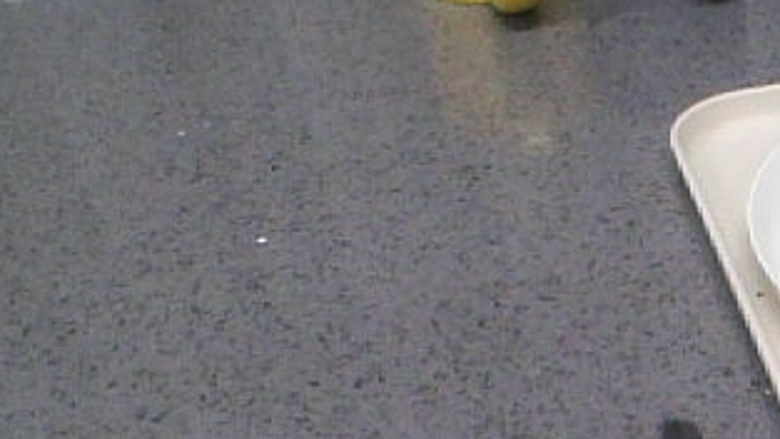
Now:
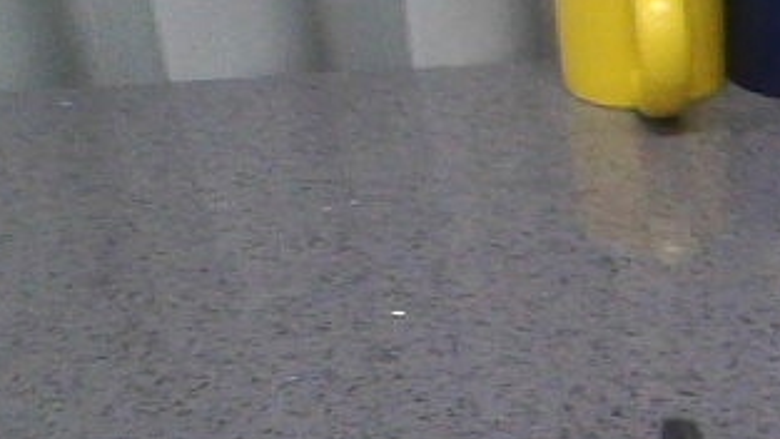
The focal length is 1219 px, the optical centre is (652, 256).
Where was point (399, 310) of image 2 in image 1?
[262, 237]
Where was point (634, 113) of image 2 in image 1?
[488, 8]
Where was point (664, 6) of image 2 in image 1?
out of view
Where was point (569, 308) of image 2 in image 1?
[431, 221]
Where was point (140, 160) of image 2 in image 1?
out of view
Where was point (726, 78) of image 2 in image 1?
out of view
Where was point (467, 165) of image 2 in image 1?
[322, 76]
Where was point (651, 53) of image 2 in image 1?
out of view
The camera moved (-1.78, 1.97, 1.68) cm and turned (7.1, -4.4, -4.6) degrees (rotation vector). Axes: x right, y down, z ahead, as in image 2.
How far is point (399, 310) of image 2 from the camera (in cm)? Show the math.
In image 1: (262, 237)
Lens distortion: small
With the camera's turn undone = (262, 237) rotated by (-7.1, 4.4, 4.6) degrees = (358, 360)
Parallax in y = 360 − 310 = 50 px
Pixels from centre = 360 − 256 = 104 px
Depth = (focal length × move down − pixels from centre × move ahead) ÷ parallax = (1219 × 1.97 − 104 × 1.68) ÷ 50 = (2401.43 − 174.72) ÷ 50 = 2226.71 ÷ 50 = 44.5 cm
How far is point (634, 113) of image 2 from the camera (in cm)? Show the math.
In image 1: (488, 8)
Lens distortion: small
With the camera's turn undone = (488, 8) rotated by (-7.1, 4.4, 4.6) degrees = (598, 155)
Parallax in y = 155 − 113 = 42 px
Pixels from centre = 155 − 256 = -101 px
Depth = (focal length × move down − pixels from centre × move ahead) ÷ parallax = (1219 × 1.97 − (-101) × 1.68) ÷ 42 = (2401.43 − (-169.68)) ÷ 42 = 2571.11 ÷ 42 = 61.2 cm
